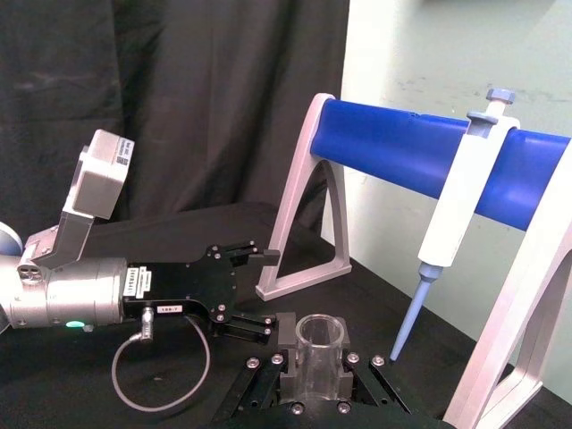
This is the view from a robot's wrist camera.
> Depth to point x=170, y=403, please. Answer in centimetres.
about 34.0 cm
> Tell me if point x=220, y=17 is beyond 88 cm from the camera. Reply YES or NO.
NO
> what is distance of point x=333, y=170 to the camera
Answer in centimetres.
about 47.7 cm
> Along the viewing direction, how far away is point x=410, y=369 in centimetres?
about 40.0 cm
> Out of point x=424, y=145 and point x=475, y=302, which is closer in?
point x=424, y=145
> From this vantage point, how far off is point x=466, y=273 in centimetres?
about 76.6 cm
